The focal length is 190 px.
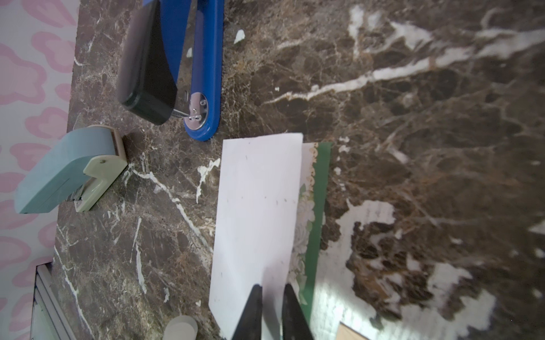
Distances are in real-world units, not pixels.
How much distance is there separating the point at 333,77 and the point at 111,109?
11.28 inches

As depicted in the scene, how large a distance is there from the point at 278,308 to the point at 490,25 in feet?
0.49

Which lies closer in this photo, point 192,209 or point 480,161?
point 480,161

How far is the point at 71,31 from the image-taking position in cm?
36.9

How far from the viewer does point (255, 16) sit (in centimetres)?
14.0

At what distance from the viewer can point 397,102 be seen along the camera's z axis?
0.316 ft

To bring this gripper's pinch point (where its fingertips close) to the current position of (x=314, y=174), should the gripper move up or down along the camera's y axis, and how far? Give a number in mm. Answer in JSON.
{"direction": "up", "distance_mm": 48}

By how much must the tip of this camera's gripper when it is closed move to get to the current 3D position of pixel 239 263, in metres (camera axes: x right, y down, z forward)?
(-0.020, 0.007, 0.031)

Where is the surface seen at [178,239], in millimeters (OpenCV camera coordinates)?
(-87, 61, 179)

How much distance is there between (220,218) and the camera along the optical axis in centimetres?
15.2

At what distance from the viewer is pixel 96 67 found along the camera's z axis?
27.6 cm

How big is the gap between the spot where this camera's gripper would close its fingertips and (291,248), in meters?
0.02

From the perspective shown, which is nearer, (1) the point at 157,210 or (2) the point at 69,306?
(1) the point at 157,210

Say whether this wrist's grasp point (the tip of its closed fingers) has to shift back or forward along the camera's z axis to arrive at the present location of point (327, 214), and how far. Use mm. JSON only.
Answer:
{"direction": "forward", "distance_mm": 18}

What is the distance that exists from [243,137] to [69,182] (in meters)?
0.22

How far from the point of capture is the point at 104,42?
266 mm

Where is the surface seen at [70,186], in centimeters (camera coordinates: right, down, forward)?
(-22.9, 1.7, 21.8)

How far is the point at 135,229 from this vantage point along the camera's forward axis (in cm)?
21.6

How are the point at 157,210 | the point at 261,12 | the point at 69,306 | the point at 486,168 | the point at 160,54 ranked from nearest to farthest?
1. the point at 486,168
2. the point at 160,54
3. the point at 261,12
4. the point at 157,210
5. the point at 69,306

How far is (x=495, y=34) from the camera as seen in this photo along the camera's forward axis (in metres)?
0.08

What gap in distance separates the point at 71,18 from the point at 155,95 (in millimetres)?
459

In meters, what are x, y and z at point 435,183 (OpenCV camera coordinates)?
(0.076, 0.006, 0.089)

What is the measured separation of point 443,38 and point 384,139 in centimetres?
4.8

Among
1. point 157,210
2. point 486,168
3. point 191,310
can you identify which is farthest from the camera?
point 157,210

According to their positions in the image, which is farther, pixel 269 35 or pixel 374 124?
pixel 269 35

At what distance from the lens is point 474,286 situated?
0.267 feet

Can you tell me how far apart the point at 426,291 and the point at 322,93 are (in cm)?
10.8
